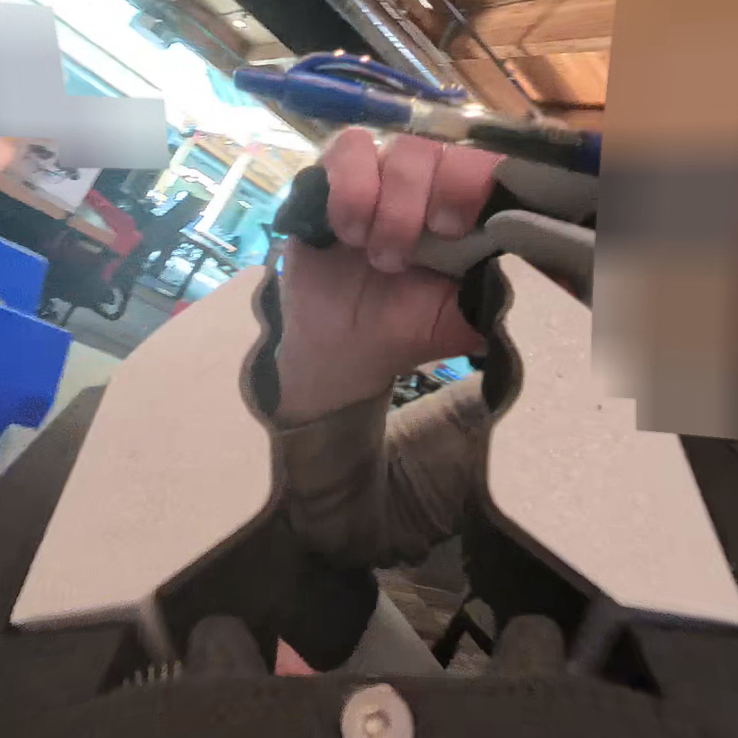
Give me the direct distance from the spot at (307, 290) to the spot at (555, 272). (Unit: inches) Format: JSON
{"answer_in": 4.5}

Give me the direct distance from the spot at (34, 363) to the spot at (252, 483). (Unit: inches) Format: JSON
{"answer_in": 15.3}

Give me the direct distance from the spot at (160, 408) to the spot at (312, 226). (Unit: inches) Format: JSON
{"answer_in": 6.5}

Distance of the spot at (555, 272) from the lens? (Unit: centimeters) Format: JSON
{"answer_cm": 20.7}

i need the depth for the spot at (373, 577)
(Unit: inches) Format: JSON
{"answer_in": 21.1}

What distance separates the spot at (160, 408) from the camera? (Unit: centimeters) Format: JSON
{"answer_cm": 8.7}

